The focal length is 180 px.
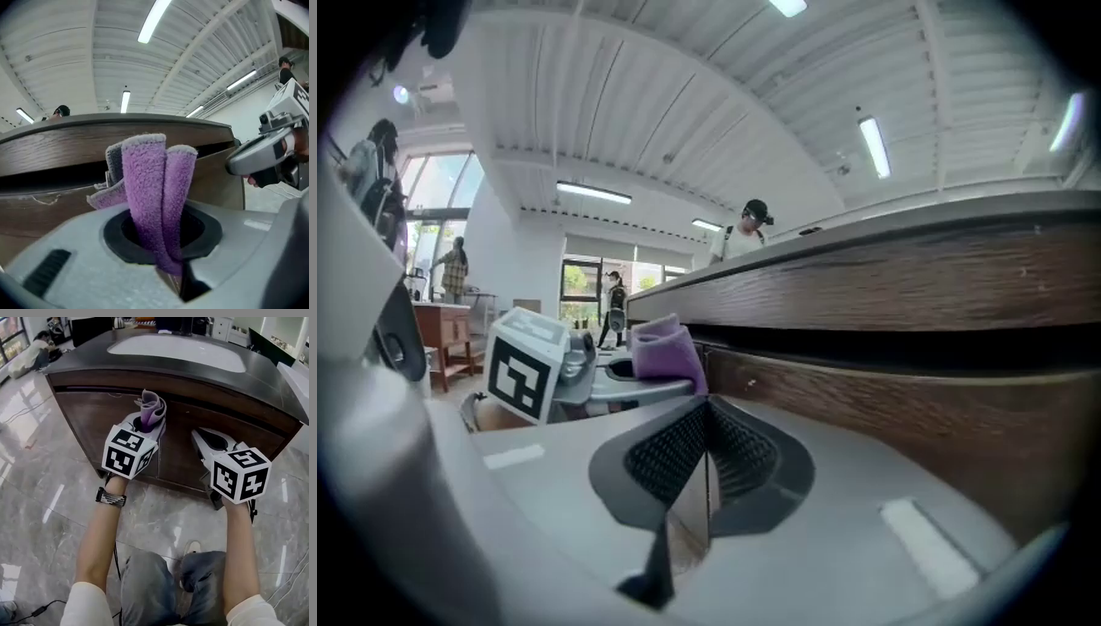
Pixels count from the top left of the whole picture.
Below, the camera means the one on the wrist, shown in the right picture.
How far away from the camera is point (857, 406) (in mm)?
92

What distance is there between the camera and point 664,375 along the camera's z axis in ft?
0.55

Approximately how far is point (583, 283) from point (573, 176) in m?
2.44

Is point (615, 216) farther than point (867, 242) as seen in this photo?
Yes

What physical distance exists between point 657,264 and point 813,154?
423.2cm

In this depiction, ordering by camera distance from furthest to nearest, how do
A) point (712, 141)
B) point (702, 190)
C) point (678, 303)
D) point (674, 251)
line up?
point (674, 251) > point (702, 190) > point (712, 141) > point (678, 303)

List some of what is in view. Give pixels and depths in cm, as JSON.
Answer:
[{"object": "cloth", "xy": [665, 349], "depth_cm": 16.2}]

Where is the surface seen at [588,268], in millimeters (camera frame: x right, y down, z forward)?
(-2879, -897, 4006)

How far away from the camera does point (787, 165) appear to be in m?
2.31

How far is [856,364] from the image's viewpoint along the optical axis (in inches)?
3.94

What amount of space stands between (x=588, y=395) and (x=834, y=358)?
19.2cm

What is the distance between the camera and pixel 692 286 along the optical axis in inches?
9.47

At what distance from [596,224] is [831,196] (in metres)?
5.00

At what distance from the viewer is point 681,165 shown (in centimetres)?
240.0

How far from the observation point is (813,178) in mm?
2475

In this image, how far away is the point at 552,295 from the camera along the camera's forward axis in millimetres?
3405

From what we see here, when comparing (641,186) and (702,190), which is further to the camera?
(702,190)

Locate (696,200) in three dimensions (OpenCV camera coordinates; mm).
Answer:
(-203, -1926, 3153)
